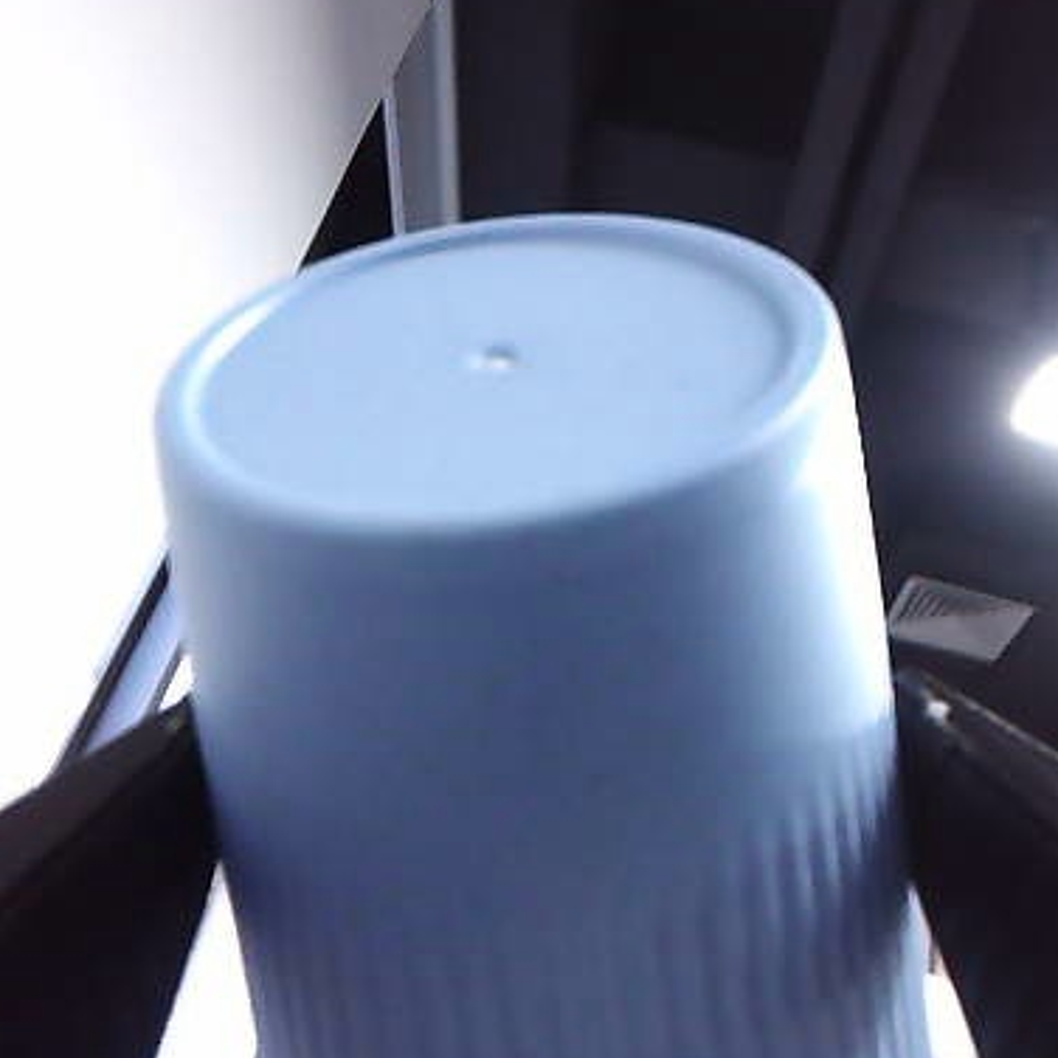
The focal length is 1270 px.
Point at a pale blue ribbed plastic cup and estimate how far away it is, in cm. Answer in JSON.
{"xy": [524, 631], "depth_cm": 9.0}
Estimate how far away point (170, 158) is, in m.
1.379
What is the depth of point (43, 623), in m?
1.362
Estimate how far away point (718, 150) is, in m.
2.630
